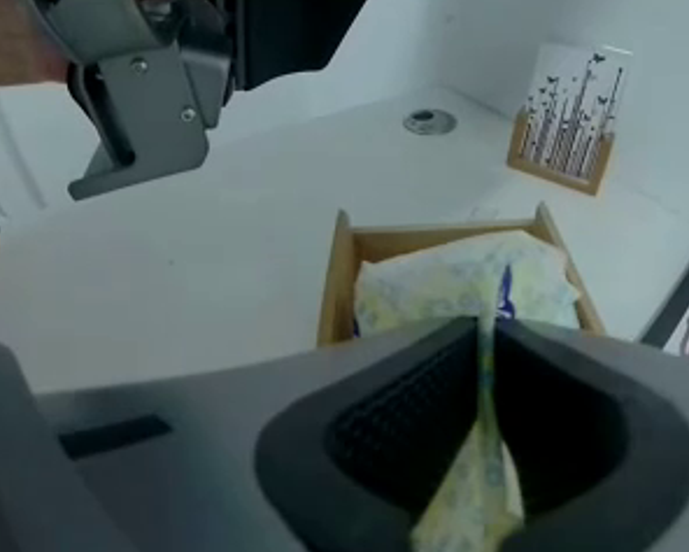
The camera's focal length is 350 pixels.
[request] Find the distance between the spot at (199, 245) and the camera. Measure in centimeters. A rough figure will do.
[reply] 31 centimeters.
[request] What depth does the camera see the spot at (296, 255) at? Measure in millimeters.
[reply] 288 millimeters or so.
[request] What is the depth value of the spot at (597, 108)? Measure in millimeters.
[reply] The depth is 231 millimeters.
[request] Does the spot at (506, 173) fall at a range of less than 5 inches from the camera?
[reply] No.
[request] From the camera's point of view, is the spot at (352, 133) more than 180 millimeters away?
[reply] Yes.
